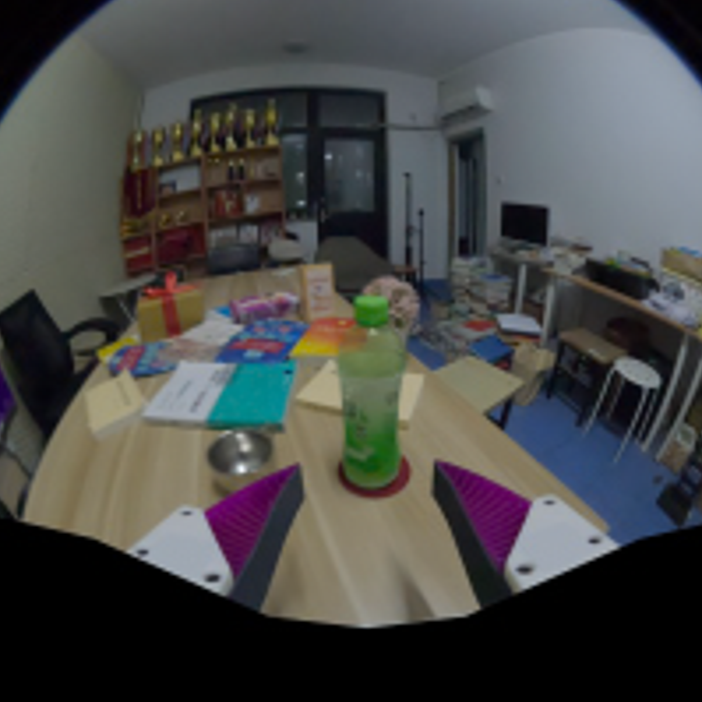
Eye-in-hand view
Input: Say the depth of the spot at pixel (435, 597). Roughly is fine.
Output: 19 cm.
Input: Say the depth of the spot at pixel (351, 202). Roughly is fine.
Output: 318 cm.
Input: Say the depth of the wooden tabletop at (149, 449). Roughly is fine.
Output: 38 cm.
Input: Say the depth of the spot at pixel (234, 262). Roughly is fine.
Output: 217 cm.
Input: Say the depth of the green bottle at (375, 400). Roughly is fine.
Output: 26 cm.
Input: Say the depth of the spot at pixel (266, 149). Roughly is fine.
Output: 249 cm.
